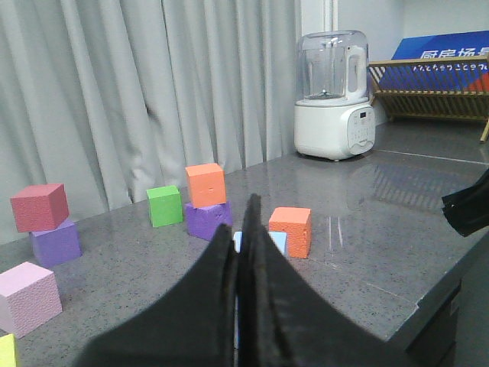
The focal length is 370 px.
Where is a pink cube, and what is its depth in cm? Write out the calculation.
Position in the image: (29, 296)
Opposite edges: (30, 263), (30, 330)
Apparent size = 330 - 263 = 67 px
Physical size ~ 8.5 cm
Distance from the camera = focal length * physical size / apparent size = 370 * 8.5 / 67 = 46.9 cm
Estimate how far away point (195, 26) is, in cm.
92.5
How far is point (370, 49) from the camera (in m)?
1.489
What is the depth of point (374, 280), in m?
0.526
